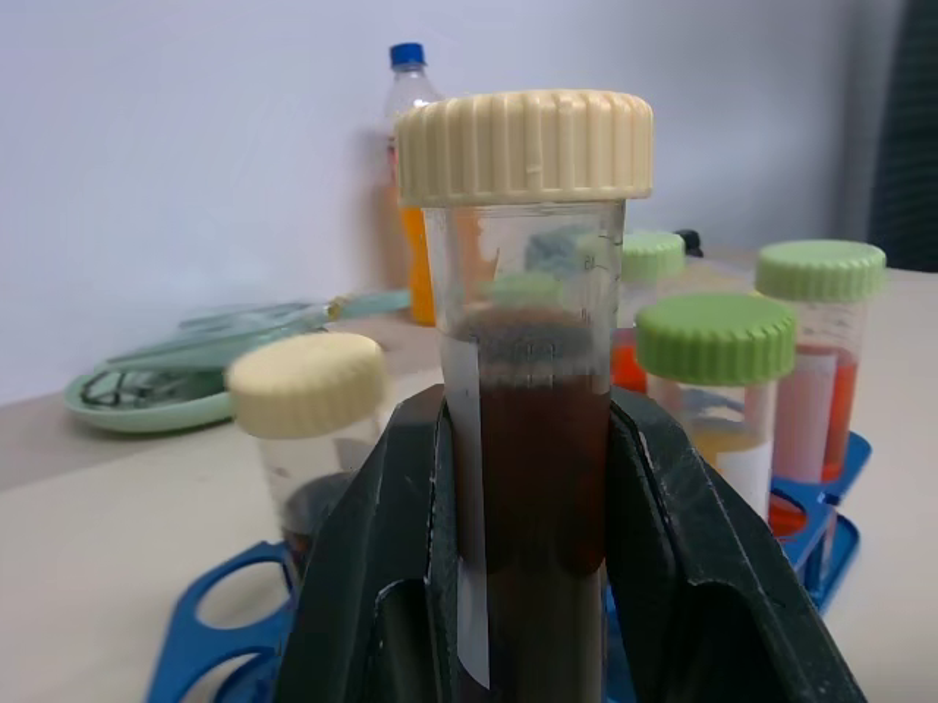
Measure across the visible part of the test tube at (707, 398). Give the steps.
Real size ≈ 2.9 cm
Edges: (648, 389), (775, 410)
Size in the image = √((775 - 648)² + (410 - 389)²) = 129 px
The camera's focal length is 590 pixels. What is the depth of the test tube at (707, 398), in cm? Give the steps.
Depth = focal length × real size / size in the image = 590 × 2.9 / 129 = 13.3 cm
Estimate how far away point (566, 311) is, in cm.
7.4
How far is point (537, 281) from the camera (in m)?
0.073
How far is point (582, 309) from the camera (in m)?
0.074
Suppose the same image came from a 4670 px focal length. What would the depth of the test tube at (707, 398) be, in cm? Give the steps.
Depth = focal length × real size / size in the image = 4670 × 2.9 / 129 = 105.0 cm
